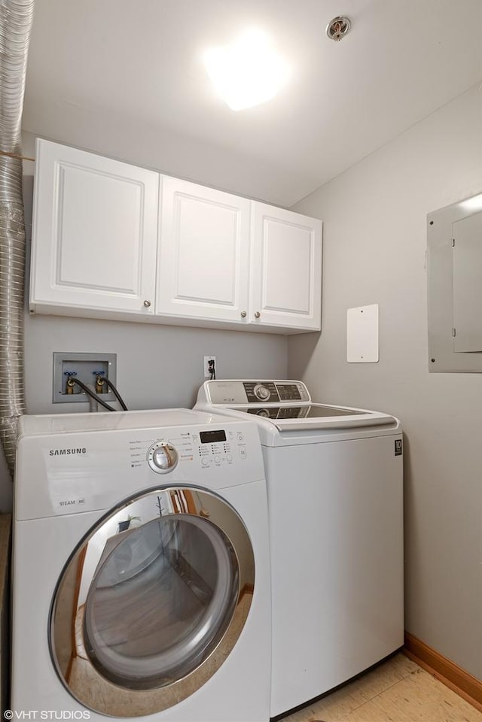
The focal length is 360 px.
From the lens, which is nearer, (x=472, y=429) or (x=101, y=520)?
(x=101, y=520)

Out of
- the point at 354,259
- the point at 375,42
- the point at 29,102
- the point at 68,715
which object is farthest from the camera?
the point at 354,259

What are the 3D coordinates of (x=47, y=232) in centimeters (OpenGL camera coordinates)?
(-77, 51, -144)

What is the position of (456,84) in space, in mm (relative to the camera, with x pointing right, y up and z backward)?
(829, 1063, -1393)

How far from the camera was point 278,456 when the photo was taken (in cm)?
128

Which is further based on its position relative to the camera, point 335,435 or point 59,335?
point 59,335

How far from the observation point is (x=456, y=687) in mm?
1375

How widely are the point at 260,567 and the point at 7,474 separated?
1.15m

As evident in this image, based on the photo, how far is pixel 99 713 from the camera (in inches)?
37.3

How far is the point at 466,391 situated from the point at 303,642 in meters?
1.10

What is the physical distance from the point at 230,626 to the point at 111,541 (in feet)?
1.64

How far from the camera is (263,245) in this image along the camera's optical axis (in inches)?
77.4

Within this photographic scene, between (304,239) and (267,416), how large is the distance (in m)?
1.08

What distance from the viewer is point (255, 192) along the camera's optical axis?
227 centimetres

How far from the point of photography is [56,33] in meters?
1.20

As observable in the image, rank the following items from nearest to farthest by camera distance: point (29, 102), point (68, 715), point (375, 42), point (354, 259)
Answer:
point (68, 715) < point (375, 42) < point (29, 102) < point (354, 259)

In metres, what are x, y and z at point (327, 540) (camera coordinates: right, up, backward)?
(0.32, -0.67, -1.35)

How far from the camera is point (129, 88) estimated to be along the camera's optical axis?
1.43 m

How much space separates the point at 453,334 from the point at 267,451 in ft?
2.89

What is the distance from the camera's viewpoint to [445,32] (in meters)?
1.18

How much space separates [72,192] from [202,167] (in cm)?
78

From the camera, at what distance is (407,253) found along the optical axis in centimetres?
165
